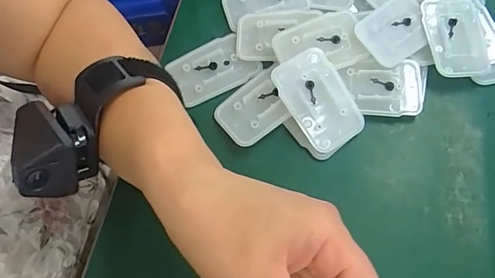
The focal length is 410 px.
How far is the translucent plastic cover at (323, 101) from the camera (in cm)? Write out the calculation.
Endpoints: (291, 58), (345, 143)
Physical span ≈ 7.2 cm
Span in the image = √((345 − 291)² + (143 − 58)²) = 101 px
Depth = focal length × physical span / span in the image = 410 × 7.2 / 101 = 29.2 cm
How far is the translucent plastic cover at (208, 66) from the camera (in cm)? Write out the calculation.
Endpoints: (183, 102), (261, 62)
Physical span ≈ 6.7 cm
Span in the image = √((261 − 183)² + (102 − 62)²) = 88 px
Depth = focal length × physical span / span in the image = 410 × 6.7 / 88 = 31.2 cm
